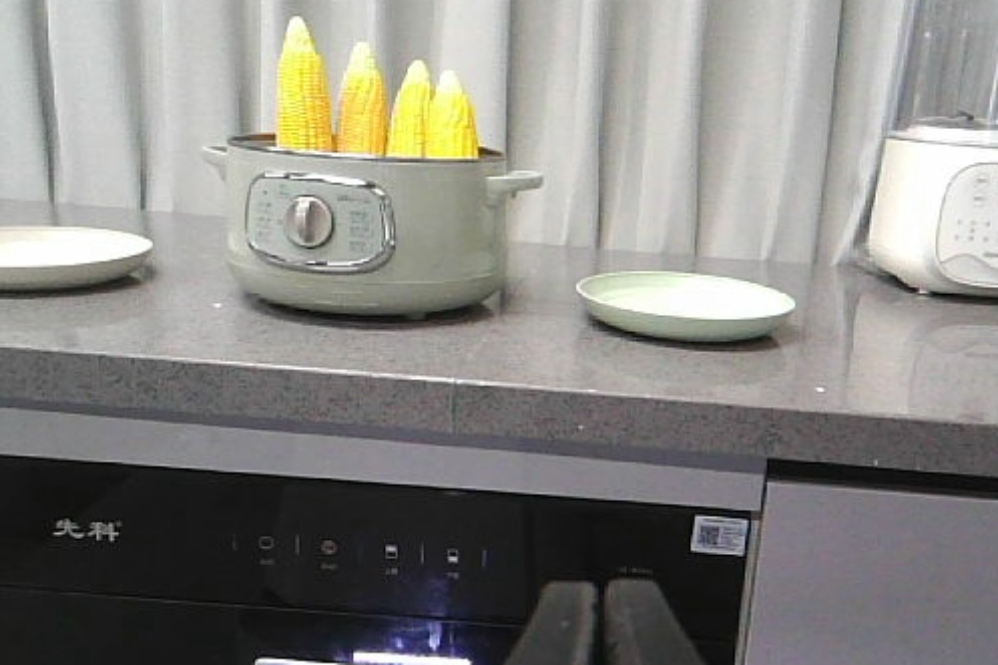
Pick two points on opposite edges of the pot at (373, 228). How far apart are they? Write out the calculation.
True span ≈ 23.2 cm
Endpoints: (227, 218), (505, 238)
Apparent span = √((505 - 227)² + (238 - 218)²) = 279 px
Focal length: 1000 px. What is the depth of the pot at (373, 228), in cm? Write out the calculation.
Distance = focal length × true span / apparent span = 1000 × 23.2 / 279 = 83.2 cm
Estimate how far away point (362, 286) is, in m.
0.805
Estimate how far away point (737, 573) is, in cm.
76.3
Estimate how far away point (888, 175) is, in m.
1.176
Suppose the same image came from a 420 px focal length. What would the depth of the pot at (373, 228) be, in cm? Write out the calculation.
Distance = focal length × true span / apparent span = 420 × 23.2 / 279 = 34.9 cm
